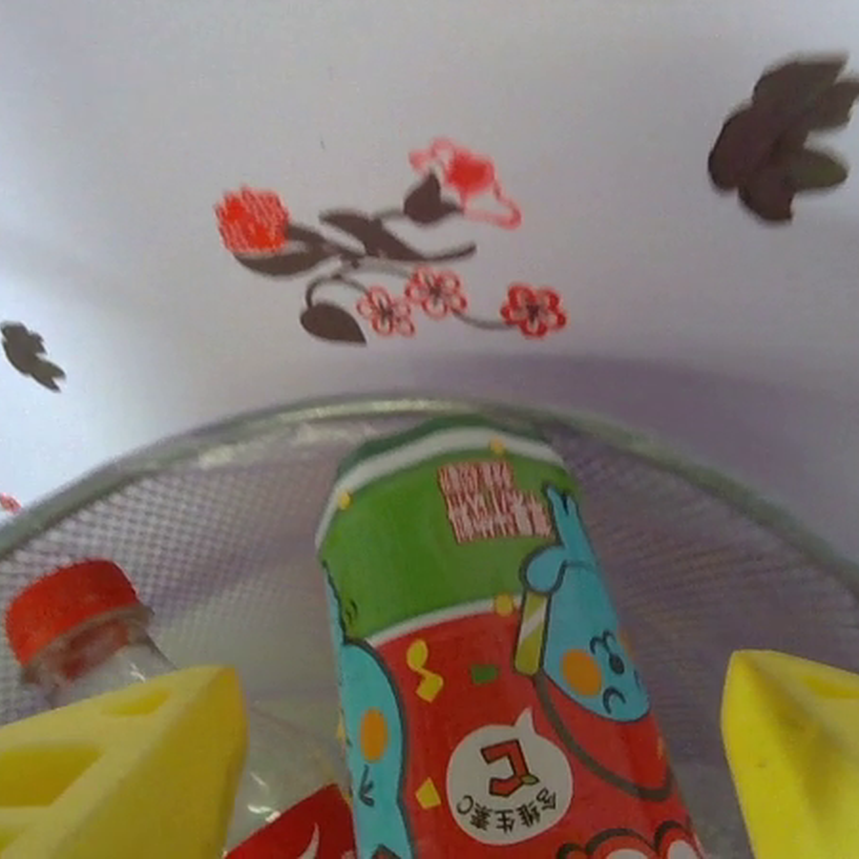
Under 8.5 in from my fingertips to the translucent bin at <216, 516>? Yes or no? yes
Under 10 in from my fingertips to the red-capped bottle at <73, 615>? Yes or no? yes
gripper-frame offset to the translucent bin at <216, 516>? 2.8 in left, 1.7 in down and 4.2 in forward
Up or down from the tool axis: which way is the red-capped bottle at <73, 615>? down
